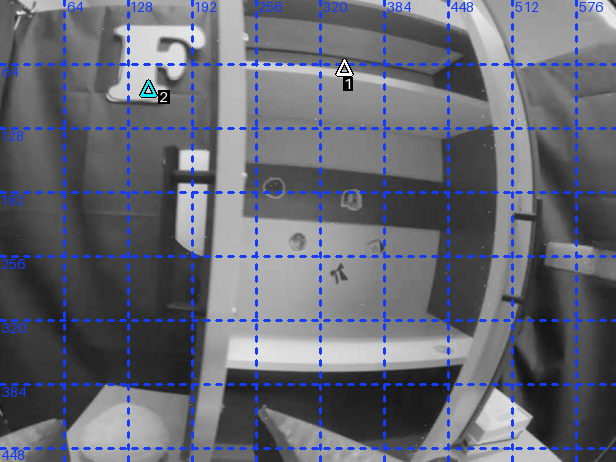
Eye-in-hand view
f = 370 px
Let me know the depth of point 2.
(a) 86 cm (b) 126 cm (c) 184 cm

(a) 86 cm

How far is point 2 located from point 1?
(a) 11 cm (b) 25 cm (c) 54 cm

(c) 54 cm

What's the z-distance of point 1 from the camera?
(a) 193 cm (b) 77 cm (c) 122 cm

(b) 77 cm

